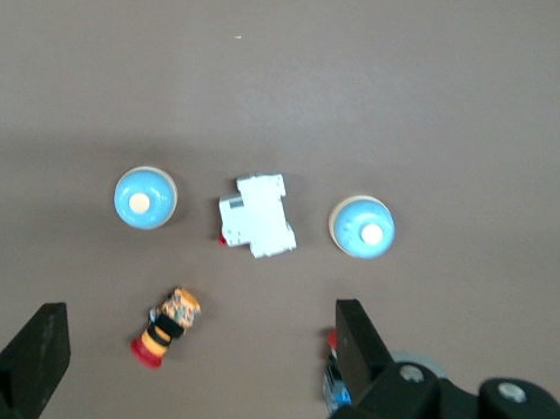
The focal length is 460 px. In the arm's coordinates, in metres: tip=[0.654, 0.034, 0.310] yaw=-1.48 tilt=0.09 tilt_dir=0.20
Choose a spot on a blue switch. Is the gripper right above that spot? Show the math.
Blue switch: at (332, 382)
Going straight down, the gripper lands at: (221, 196)
Error right in the picture ≈ 0.109 m
Error up in the picture ≈ -0.190 m
Picture right, in the arm's axes = (cos(yaw), sin(yaw)) = (cos(-1.48), sin(-1.48)) = (0.091, -0.996)
Picture up, in the arm's axes = (-sin(yaw), cos(yaw)) = (0.996, 0.091)
Move = error right · picture right + error up · picture up = 0.109 · (0.091, -0.996) + (-0.190) · (0.996, 0.091) = (-0.179, -0.126) m
Target = tip + move = (0.654, 0.034) + (-0.179, -0.126) = (0.475, -0.092) m
Distance to move = √((-0.179)² + (-0.126)²) = 0.219 m
Lined up (within 0.02 m)? 0.219 ≥ 0.02, so no
